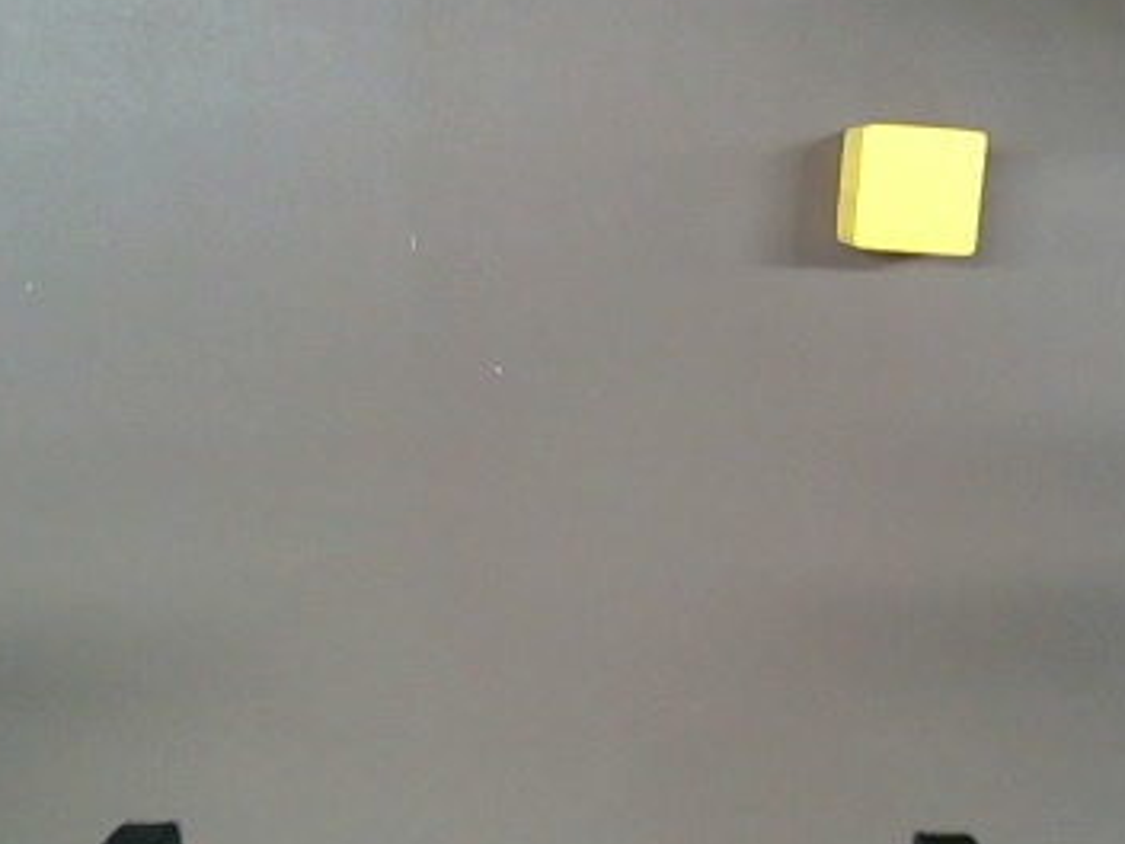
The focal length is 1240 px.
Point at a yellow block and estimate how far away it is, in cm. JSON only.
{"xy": [906, 177], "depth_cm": 49.2}
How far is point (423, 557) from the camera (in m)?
0.575
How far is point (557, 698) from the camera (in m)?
0.588
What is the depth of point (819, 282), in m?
0.550
